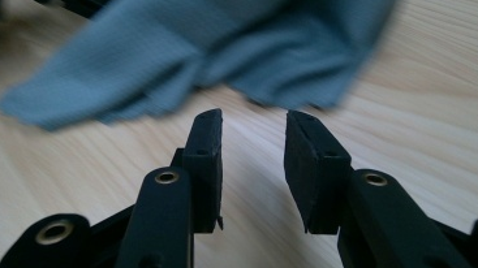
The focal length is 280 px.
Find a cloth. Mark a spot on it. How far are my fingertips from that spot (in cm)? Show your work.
Where the fingertips would meet: pixel (253, 141), depth ≈ 11.2 cm
Cloth: pixel (268, 30), depth ≈ 15.6 cm
Ahead = object depth - fingertip depth = 15.6 - 11.2 = 4.4 cm
Right of the fingertips ≈ 1.2 cm
Down from the fingertips ≈ -5.8 cm
Total distance = sqrt(ahead^2 + right^2 + down^2) = sqrt(4.4^2 + 1.2^2 + (-5.8)^2) = 7.4 cm
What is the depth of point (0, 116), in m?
0.161
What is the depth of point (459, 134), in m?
0.123
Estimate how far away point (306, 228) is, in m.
0.077
